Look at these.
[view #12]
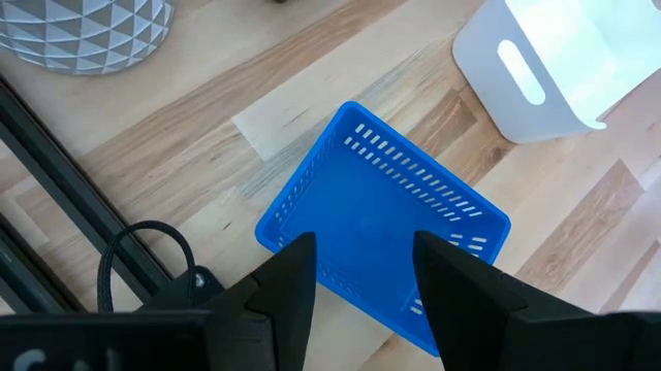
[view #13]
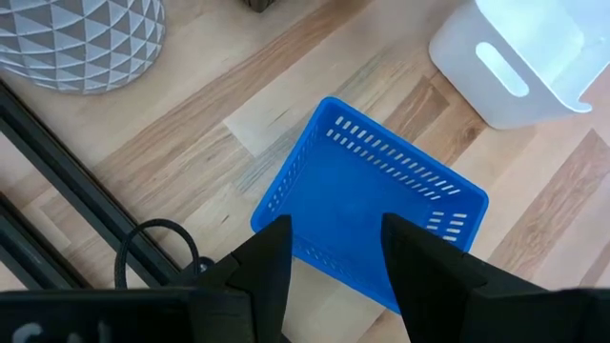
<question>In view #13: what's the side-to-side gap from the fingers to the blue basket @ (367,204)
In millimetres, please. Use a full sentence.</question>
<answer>The left/right displacement of the blue basket @ (367,204) relative to the tool tip is 43 millimetres right.</answer>
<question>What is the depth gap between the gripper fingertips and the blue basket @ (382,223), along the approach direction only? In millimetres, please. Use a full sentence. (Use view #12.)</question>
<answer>The gripper's remaining advance to be level with the blue basket @ (382,223) is 159 millimetres.</answer>
